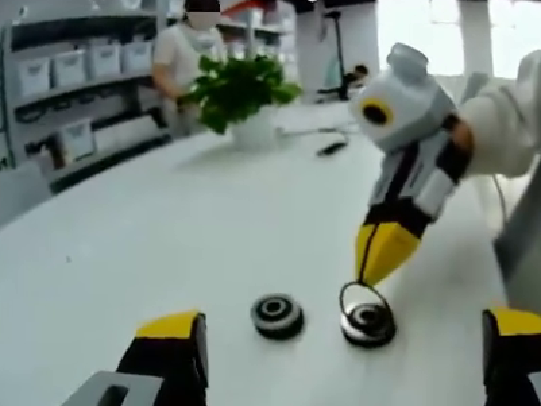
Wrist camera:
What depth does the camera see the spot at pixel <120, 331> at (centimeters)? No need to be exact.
25 cm from the camera.
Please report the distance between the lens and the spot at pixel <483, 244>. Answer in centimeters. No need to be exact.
Looks like 26 cm.
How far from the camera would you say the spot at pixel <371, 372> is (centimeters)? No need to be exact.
I'd say 17 cm.
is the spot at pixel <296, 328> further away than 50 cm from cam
No.
